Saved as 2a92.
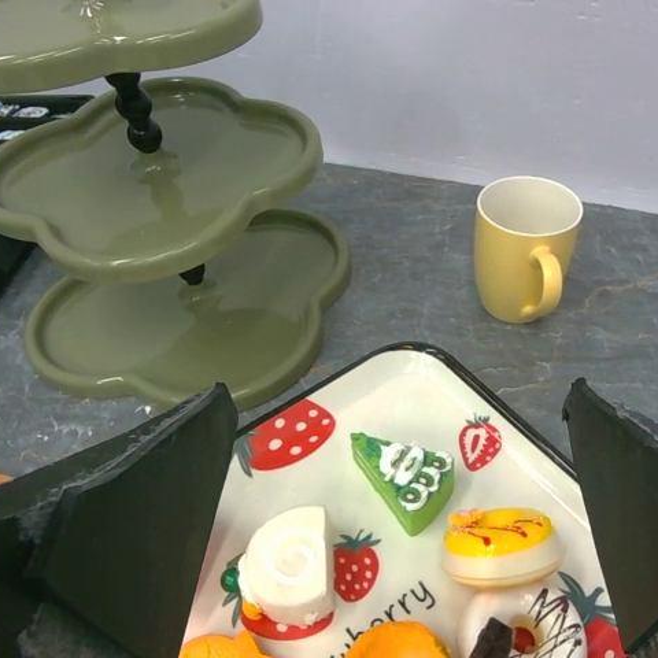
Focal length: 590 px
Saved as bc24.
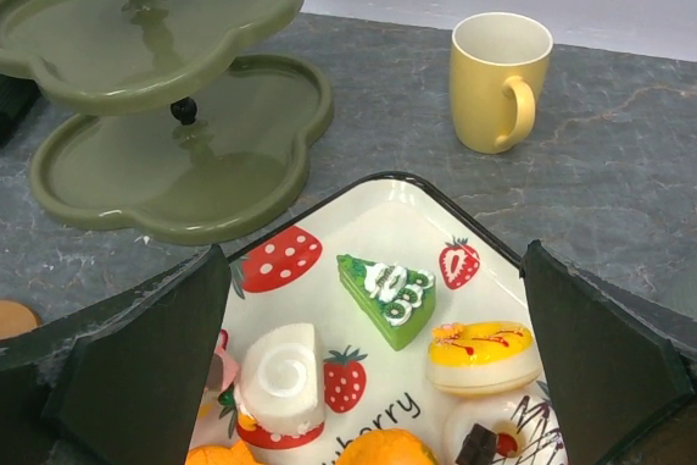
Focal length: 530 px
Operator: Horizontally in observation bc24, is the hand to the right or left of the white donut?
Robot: Left
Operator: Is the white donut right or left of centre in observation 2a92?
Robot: Right
